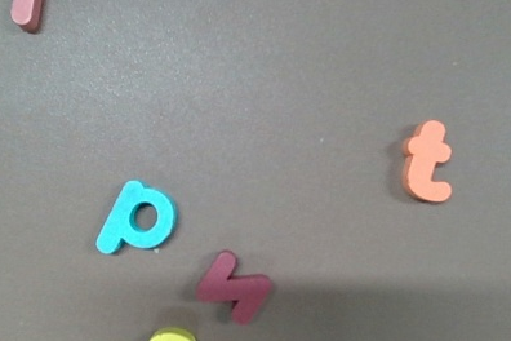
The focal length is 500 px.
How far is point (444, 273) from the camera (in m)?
0.20
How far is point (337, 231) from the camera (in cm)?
20.2
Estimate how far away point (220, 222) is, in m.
0.20
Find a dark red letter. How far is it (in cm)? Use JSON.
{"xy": [235, 284], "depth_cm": 19.7}
